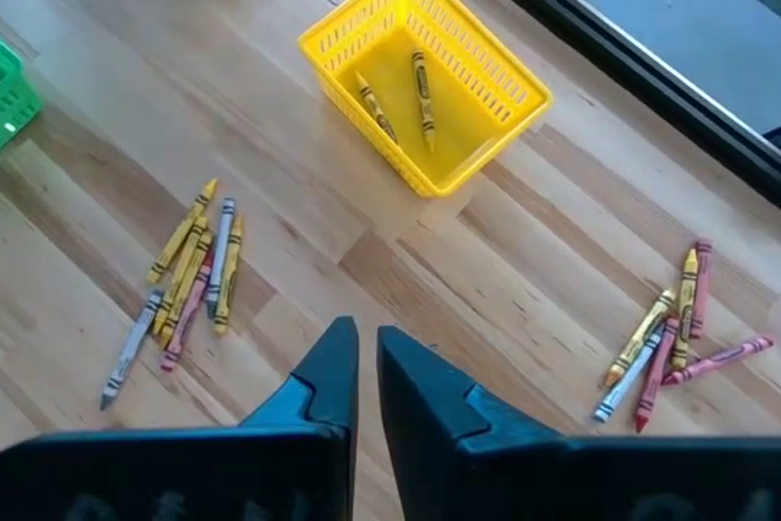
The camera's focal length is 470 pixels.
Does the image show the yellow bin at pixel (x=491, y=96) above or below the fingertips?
The yellow bin at pixel (x=491, y=96) appears above the fingertips in the image.
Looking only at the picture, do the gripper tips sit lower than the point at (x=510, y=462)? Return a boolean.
False.
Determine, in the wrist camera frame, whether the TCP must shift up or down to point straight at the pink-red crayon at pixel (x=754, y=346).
Down from the camera's view.
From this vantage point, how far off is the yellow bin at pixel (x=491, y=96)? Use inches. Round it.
The camera is 14 inches from the yellow bin.
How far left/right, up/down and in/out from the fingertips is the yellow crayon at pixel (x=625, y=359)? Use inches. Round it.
Head 8 inches to the right, 5 inches down and 8 inches forward.
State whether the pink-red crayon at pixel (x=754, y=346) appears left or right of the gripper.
right
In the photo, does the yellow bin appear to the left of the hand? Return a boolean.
False
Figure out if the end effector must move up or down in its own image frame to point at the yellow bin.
Shift up, then it points at the yellow bin.
